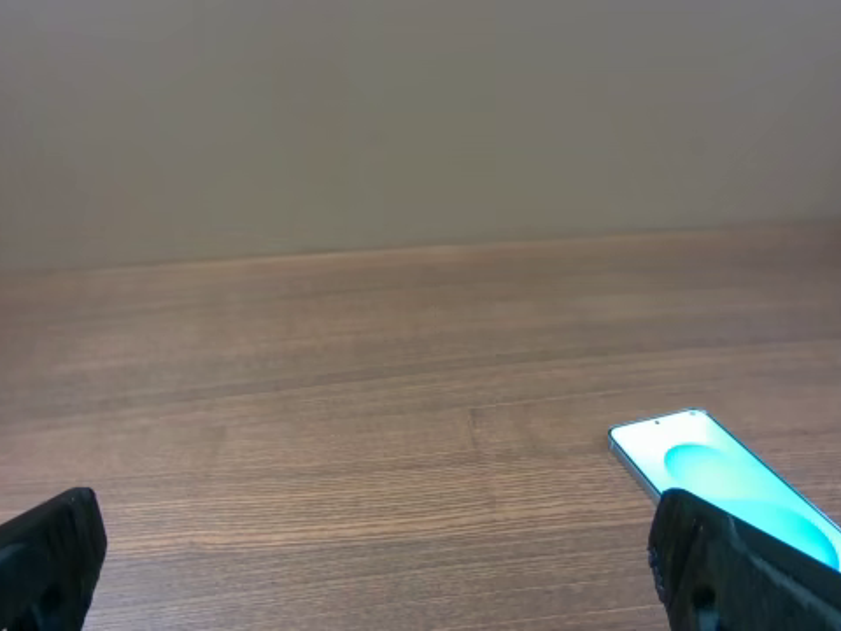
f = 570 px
Align with the phone: left or right? -> right
Depth to the phone, please. Report lengths in inches. Roughly is fine. -> 13 in
